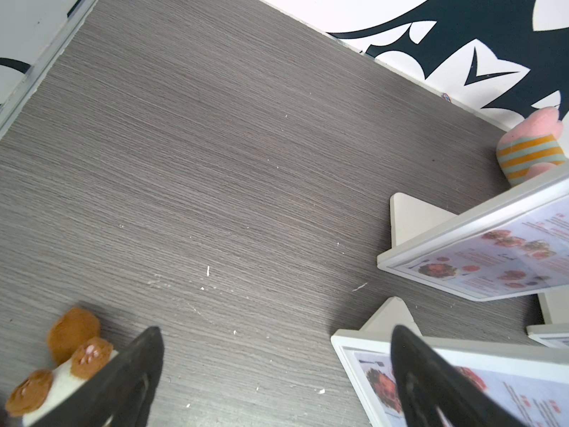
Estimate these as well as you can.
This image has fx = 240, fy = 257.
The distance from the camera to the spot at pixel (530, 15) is 33.1 cm.
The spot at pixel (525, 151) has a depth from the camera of 37.2 cm.
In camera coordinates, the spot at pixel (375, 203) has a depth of 33.7 cm.
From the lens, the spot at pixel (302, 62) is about 35.8 cm away.
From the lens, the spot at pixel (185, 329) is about 24.2 cm away.
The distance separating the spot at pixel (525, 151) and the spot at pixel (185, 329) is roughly 51.7 cm.
